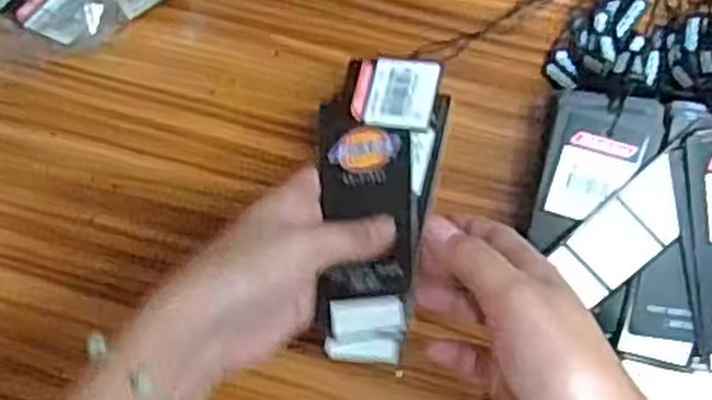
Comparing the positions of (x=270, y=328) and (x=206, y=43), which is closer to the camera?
(x=270, y=328)

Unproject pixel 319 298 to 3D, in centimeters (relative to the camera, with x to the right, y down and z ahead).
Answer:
(-1.7, 4.8, 39.8)

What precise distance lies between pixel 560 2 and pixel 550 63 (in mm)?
36

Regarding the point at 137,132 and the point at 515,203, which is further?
the point at 137,132

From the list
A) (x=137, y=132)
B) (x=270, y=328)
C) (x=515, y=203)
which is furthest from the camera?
(x=137, y=132)

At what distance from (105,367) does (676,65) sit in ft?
1.064

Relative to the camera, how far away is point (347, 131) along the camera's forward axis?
16.63 inches

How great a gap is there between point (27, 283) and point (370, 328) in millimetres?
228

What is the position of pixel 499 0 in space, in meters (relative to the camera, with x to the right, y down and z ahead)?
(0.082, -0.112, 0.483)

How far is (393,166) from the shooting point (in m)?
0.407

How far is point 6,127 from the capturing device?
50.2 cm

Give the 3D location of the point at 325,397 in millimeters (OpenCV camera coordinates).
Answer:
(-17, 110, 455)

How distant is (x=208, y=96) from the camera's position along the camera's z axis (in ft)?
1.627

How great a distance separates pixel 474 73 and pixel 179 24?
175 mm

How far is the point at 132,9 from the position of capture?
485 millimetres

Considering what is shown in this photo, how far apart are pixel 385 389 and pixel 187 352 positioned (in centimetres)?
14.8

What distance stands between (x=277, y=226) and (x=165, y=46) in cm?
18.7

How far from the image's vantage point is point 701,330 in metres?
0.400

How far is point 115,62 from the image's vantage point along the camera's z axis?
1.650 ft

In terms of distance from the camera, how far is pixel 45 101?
1.645 ft

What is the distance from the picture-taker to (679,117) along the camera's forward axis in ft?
1.283

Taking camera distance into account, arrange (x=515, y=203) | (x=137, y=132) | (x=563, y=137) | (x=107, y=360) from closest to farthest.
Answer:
(x=107, y=360)
(x=563, y=137)
(x=515, y=203)
(x=137, y=132)

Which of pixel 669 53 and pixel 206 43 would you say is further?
pixel 206 43
